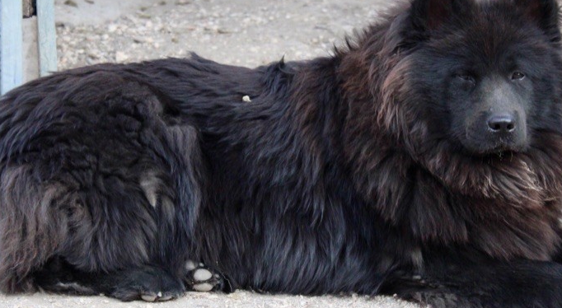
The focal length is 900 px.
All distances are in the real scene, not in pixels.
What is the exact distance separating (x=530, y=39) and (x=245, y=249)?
1755 mm

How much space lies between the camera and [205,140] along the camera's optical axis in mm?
4635

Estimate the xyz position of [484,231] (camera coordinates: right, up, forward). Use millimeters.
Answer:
(984, -373, 4345)

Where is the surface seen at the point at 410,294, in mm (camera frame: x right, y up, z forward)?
(627, -678, 4335)

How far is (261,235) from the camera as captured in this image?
463 cm

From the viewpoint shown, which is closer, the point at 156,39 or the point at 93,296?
the point at 93,296

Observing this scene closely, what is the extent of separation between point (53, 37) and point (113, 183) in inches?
78.1

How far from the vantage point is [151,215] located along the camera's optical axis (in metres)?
4.49

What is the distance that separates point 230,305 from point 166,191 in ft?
2.21

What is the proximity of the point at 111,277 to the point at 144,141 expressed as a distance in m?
0.69

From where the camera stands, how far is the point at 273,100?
15.3ft

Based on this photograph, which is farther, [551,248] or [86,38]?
[86,38]

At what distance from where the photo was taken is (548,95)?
4286 millimetres

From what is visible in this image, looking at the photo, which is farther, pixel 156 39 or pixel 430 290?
pixel 156 39

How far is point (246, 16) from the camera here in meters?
7.96

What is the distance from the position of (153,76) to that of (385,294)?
5.43 ft

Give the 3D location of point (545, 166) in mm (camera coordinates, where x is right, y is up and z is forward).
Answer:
(1300, -63, 4395)

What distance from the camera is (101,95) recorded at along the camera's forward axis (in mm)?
4537

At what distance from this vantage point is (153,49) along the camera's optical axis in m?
7.31

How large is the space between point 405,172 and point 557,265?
84 centimetres

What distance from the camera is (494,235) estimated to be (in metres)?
4.35
